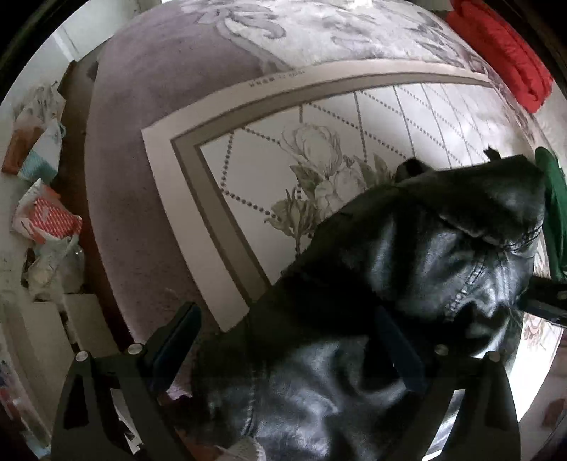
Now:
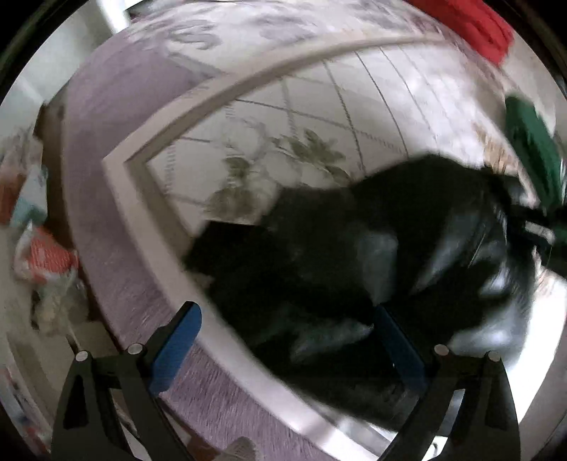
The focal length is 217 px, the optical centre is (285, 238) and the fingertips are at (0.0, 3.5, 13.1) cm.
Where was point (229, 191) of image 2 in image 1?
[297, 203]
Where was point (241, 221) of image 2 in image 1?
[307, 239]
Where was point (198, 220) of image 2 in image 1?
[259, 228]
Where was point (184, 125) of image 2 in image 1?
[248, 116]
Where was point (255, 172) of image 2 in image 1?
[326, 189]
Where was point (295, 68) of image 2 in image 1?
[367, 87]
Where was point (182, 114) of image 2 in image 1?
[246, 102]
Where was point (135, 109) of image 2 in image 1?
[188, 83]
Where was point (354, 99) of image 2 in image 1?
[419, 134]
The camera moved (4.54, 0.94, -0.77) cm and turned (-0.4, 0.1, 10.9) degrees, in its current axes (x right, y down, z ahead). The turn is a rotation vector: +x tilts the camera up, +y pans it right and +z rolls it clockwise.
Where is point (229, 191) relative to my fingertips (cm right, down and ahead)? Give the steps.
Same point in image 1: (297, 203)
Lens distortion: small
Without the rotation = (297, 203) rotated by (0.4, -0.1, -10.9) degrees = (290, 200)
Shift in x = 290 - 229 = 61 px
Pixels from centre = 290 - 285 = 5 px
Depth = (focal length * move right - pixels from centre * move ahead) / shift = (217 * 4.54 - 5 * (-0.77)) / 61 = (985.18 - (-3.85)) / 61 = 989.03 / 61 = 16.2 cm
Right of the camera ≈ -4.4 cm
Down from the camera ≈ -3.7 cm
From the fingertips = (right, down, depth) - fingertips = (-4.4, -3.7, 16.2) - (0.0, 3.5, 13.1) = (-4.4, -7.2, 3.1) cm
Would closing now pinch that exact spot? no
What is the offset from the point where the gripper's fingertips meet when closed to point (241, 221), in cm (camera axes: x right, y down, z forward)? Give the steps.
Same point in image 1: (307, 239)
Lens distortion: small
Without the rotation = (307, 239) rotated by (0.4, -0.1, -10.9) degrees = (306, 233)
Shift in x = 306 - 241 = 65 px
Pixels from centre = 306 - 285 = 21 px
Depth = (focal length * move right - pixels from centre * move ahead) / shift = (217 * 4.54 - 21 * (-0.77)) / 65 = (985.18 - (-16.17)) / 65 = 1001.35 / 65 = 15.4 cm
Right of the camera = (x - centre x) * depth / focal length = (241 - 285) * 15.4 / 217 = -3.1 cm
Down from the camera = (y - centre y) * depth / focal length = (221 - 238) * 15.4 / 217 = -1.2 cm
From the fingertips = (right, down, depth) - fingertips = (-3.1, -1.2, 15.4) - (0.0, 3.5, 13.1) = (-3.1, -4.7, 2.3) cm
Would closing now pinch that exact spot? no
